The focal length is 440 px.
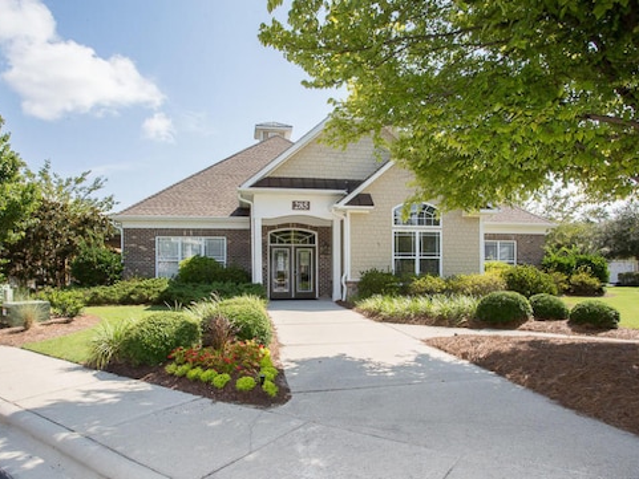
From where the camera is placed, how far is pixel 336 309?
15085 millimetres

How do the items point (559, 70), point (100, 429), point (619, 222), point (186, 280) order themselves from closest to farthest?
1. point (100, 429)
2. point (559, 70)
3. point (186, 280)
4. point (619, 222)

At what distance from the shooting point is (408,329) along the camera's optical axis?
441 inches

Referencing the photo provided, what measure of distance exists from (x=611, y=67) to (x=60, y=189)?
70.5 ft

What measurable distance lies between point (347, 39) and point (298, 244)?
13.3 meters

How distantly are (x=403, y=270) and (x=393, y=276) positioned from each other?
5.04 ft

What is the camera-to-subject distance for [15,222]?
50.4ft

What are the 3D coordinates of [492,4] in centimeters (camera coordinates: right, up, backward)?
(224, 305, -576)

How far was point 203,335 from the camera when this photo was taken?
8066 mm

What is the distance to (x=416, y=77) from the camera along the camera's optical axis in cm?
670

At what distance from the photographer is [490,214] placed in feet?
59.3

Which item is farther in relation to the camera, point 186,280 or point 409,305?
point 186,280

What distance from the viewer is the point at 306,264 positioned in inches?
770

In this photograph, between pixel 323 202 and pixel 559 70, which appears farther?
pixel 323 202

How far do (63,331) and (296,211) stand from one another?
8.98 meters

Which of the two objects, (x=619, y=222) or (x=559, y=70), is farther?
(x=619, y=222)

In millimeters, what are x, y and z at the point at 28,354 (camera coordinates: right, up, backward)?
(-5535, -2200, -8471)

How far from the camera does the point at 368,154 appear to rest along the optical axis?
1912 centimetres

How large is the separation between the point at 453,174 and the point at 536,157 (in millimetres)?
1510

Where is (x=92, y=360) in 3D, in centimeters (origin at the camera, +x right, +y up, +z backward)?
(-379, -202, -744)

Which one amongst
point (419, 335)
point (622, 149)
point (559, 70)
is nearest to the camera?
point (559, 70)

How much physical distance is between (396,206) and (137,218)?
10639 mm

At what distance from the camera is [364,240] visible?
17.2 m
